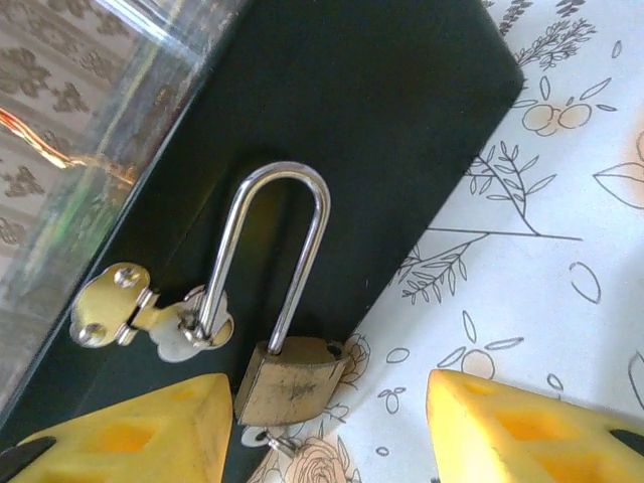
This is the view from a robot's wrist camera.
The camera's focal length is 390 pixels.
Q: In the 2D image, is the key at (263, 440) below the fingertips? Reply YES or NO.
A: YES.
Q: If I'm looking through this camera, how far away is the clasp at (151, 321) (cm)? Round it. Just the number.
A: 9
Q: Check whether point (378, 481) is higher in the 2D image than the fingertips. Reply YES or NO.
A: NO.
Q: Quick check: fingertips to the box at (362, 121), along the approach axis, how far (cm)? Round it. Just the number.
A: 4
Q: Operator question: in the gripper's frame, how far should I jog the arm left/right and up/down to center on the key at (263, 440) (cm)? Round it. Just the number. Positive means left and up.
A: 2, -5
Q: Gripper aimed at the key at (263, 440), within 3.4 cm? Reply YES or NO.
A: NO.
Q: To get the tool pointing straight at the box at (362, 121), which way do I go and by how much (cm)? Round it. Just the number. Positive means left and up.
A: -1, 6
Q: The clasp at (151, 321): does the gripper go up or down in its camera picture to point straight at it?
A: up
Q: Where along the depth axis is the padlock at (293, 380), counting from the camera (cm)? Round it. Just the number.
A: 12
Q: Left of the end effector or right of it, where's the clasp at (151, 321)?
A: left
